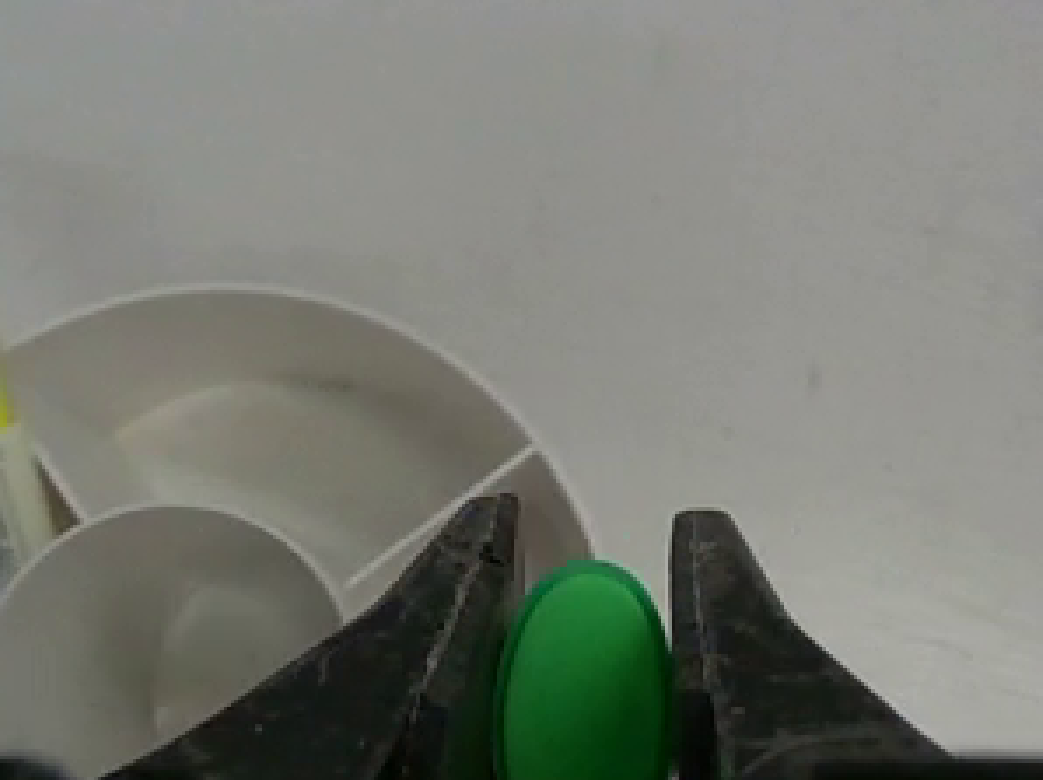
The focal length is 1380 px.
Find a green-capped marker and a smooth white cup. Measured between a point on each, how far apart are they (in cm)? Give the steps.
Green-capped marker: at (582, 704), depth ≈ 10.6 cm
Smooth white cup: at (155, 613), depth ≈ 28.3 cm
Difference across the image ≈ 10.0 cm
Depth difference = 28.3 − 10.6 = 17.7 cm
Straight-line distance = √(difference across the image² + depth difference²) = √(10.0² + 17.7²) = 20.3 cm
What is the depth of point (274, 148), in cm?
36.1
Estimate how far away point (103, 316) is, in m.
0.255
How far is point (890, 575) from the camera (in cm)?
34.7
